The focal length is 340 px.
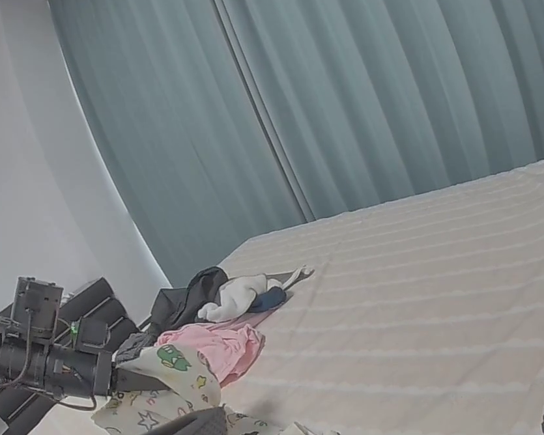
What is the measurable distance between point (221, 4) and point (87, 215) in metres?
1.799

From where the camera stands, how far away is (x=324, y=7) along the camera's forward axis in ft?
4.745

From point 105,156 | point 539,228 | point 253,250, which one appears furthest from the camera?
point 105,156

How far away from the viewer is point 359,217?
1.336 meters

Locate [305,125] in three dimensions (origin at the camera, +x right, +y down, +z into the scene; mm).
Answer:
(161, -475, 1730)

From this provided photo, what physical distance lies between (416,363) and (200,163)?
1.955 metres

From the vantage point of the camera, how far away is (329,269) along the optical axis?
97.4 cm

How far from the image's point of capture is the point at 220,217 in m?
2.297

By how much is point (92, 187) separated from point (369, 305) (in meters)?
2.598

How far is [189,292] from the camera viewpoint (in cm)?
88.7

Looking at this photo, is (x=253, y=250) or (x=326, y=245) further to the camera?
(x=253, y=250)

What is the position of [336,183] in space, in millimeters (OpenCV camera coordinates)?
(334, -182, 1769)

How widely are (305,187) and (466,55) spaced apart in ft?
3.470

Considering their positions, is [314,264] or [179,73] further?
[179,73]

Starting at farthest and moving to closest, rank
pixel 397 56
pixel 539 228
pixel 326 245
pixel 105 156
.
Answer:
pixel 105 156
pixel 397 56
pixel 326 245
pixel 539 228

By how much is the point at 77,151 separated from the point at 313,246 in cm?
228.0

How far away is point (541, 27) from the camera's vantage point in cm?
101.4

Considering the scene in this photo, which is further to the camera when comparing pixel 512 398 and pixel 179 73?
pixel 179 73

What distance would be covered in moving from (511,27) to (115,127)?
8.460ft

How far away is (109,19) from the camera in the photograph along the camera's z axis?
7.175ft

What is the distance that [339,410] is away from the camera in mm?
452

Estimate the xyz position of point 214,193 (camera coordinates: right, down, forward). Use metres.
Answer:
(-0.375, -0.152, 2.242)

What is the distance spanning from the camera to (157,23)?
1.978 meters
